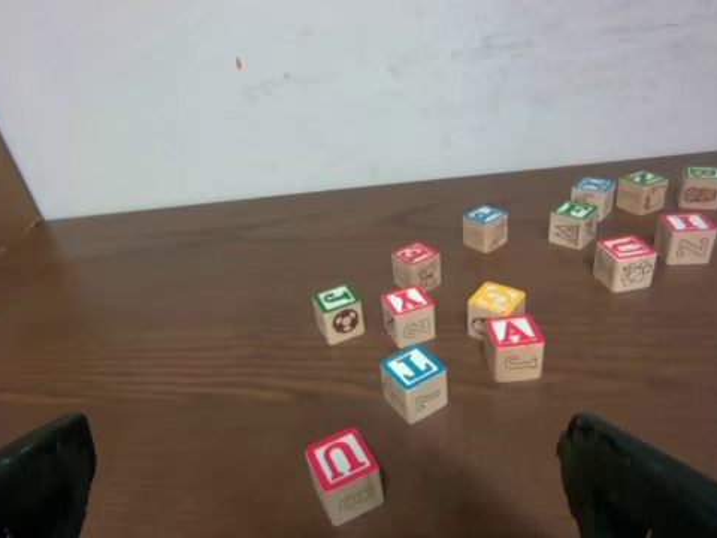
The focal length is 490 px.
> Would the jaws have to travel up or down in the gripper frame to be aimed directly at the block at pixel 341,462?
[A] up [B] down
[B] down
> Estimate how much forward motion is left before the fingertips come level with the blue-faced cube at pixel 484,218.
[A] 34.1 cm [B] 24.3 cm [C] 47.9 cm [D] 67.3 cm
[A] 34.1 cm
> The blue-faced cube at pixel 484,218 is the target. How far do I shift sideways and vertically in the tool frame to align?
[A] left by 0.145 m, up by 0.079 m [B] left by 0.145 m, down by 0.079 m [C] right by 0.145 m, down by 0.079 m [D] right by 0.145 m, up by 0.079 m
[C] right by 0.145 m, down by 0.079 m
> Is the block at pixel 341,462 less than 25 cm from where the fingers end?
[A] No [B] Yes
[B] Yes
